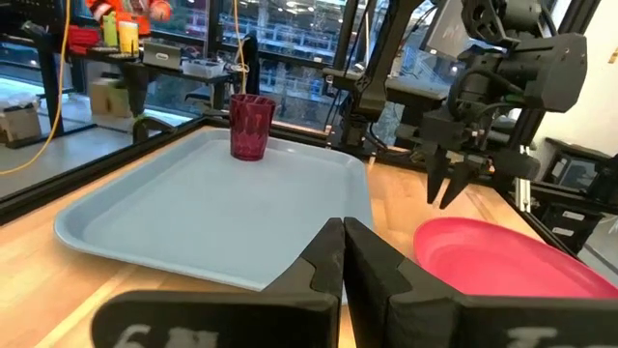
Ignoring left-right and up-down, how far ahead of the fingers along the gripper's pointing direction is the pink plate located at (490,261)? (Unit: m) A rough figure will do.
0.29 metres
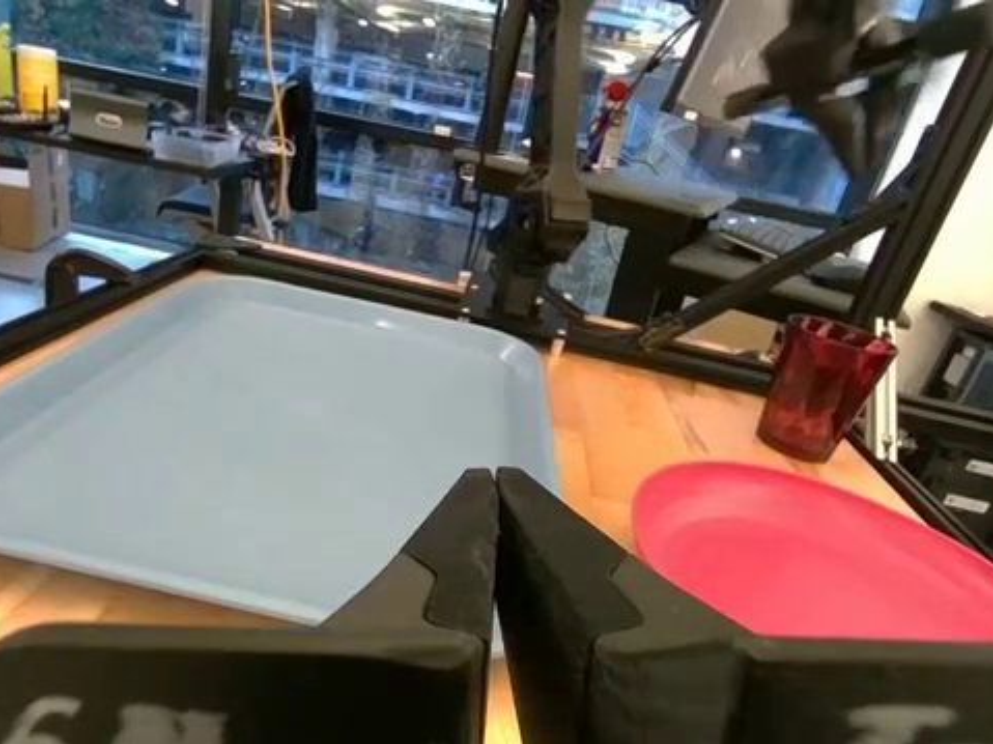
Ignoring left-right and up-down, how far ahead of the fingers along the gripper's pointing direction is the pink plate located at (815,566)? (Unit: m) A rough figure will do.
0.28 metres
